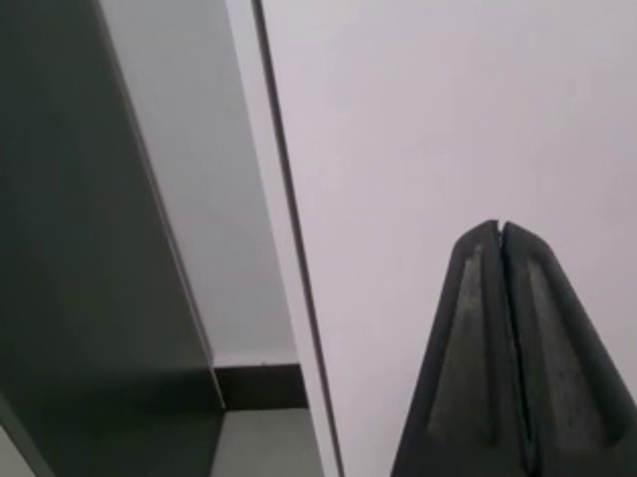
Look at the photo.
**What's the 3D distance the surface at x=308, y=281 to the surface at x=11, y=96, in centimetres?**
approximately 21.4 centimetres

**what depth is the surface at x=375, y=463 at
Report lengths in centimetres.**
approximately 39.6 centimetres

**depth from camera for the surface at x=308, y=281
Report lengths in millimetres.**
approximately 319 millimetres

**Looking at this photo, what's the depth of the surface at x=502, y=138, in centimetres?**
approximately 25.9 centimetres

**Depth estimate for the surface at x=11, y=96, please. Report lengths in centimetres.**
approximately 41.4 centimetres

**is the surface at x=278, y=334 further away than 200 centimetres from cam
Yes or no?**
no

